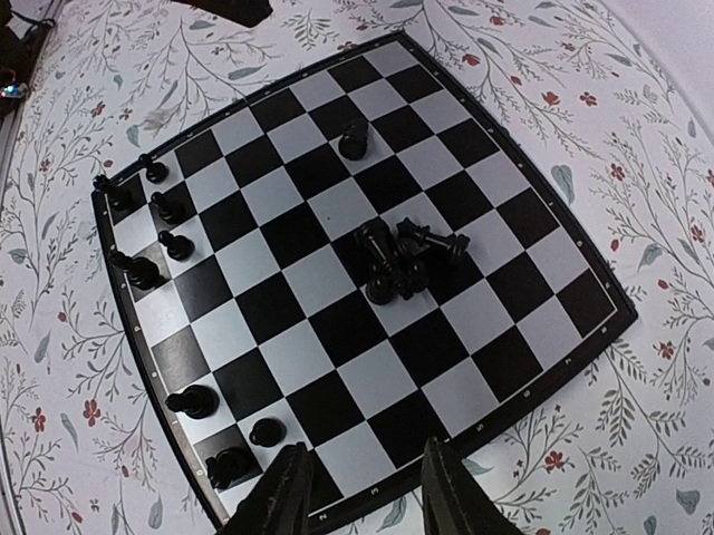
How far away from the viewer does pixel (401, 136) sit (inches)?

Roughly 9.3in from the viewpoint.

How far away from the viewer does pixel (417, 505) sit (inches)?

Roughly 2.7in from the viewpoint.

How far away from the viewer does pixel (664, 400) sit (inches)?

Roughly 7.4in from the viewpoint.

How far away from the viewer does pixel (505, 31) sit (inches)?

Roughly 11.5in from the viewpoint.

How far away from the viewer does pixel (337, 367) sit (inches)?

Roughly 7.7in from the viewpoint.

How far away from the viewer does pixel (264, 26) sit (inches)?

Roughly 12.1in from the viewpoint.

